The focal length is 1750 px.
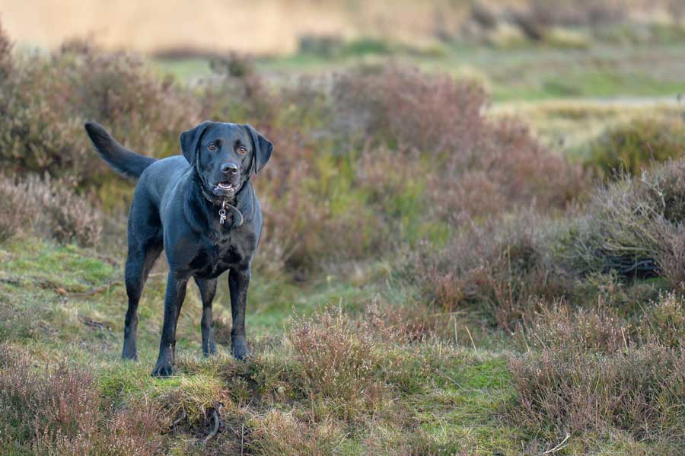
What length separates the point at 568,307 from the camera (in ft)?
48.1

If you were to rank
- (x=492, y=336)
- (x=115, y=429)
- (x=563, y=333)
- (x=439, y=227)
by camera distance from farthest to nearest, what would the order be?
(x=439, y=227) > (x=492, y=336) > (x=563, y=333) > (x=115, y=429)

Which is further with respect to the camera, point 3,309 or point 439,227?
point 439,227

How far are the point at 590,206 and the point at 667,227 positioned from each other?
2.39 metres

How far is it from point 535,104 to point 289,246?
65.9 ft

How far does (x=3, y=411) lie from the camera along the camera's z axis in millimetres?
10594

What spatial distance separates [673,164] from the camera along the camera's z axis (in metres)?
15.7

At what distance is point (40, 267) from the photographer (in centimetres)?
1666

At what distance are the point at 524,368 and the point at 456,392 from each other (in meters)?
0.62

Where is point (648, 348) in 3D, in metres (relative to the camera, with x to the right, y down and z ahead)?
(2.10, 0.82, 12.01)

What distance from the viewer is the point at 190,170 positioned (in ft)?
40.4

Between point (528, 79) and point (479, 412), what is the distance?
44358 millimetres

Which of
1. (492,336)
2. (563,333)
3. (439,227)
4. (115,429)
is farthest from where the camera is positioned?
(439,227)

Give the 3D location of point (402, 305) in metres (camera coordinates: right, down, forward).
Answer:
(0.52, 0.67, 15.20)

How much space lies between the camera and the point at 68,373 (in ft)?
36.1

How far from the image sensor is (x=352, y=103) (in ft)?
89.6

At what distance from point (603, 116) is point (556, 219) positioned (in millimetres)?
19630

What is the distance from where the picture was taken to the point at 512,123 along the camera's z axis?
2789 cm

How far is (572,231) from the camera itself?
1617 cm

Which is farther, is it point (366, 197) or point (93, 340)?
point (366, 197)

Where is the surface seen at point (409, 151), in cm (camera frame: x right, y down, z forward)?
(99, -113, 2605)

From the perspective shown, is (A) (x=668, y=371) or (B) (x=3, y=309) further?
(B) (x=3, y=309)

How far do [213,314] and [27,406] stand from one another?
5695 mm
